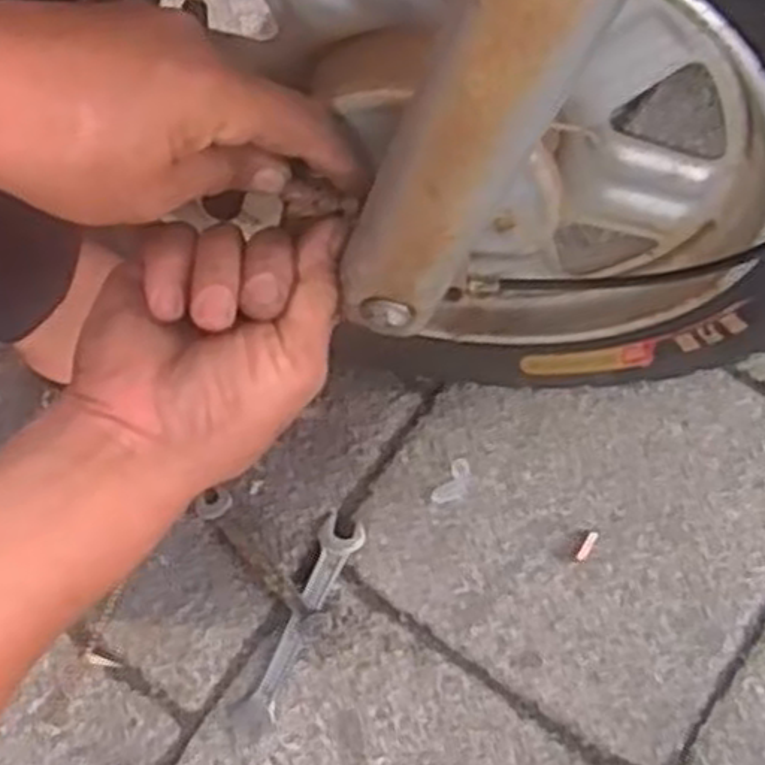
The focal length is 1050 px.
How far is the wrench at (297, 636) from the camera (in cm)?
66.3
